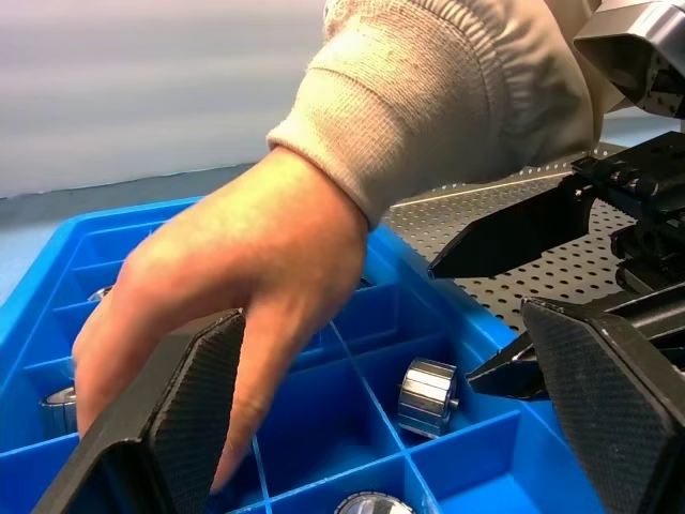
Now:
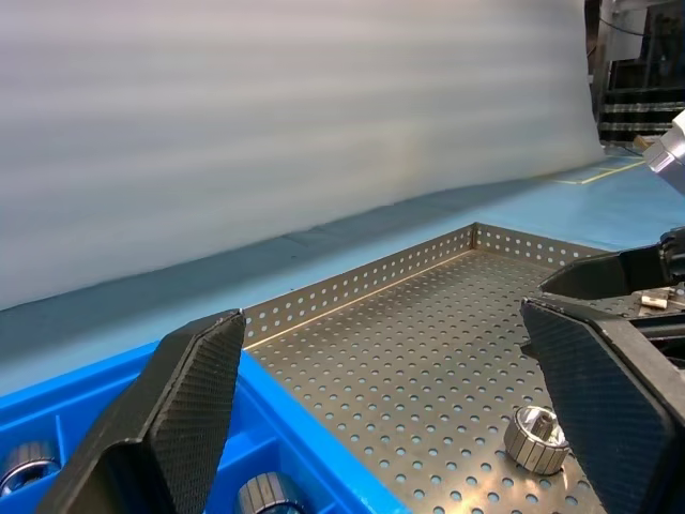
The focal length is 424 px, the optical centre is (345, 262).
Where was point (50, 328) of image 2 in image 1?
[196, 183]
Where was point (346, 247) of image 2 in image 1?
hidden
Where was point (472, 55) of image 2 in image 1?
out of view
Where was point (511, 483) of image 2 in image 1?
hidden
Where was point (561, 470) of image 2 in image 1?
hidden
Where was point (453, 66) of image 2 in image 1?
out of view
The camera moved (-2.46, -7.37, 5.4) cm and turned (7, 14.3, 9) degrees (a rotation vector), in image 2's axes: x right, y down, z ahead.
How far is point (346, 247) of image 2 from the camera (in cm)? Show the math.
Match in image 1: hidden, so can't triangulate
Estimated depth ≈ 65.5 cm
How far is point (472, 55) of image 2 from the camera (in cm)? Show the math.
Match in image 1: out of view, so can't triangulate
Estimated depth ≈ 87.9 cm
